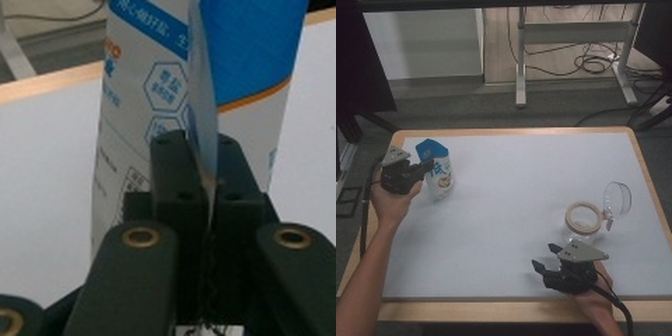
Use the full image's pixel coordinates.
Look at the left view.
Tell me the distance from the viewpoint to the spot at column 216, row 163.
9.2 centimeters
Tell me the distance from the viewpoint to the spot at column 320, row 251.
7.4 centimeters
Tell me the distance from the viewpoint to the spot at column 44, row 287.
22.3 centimeters
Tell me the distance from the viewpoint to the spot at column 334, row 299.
6.2 centimeters
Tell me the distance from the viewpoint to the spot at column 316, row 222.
26.8 centimeters
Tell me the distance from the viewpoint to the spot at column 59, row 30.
170.1 centimeters
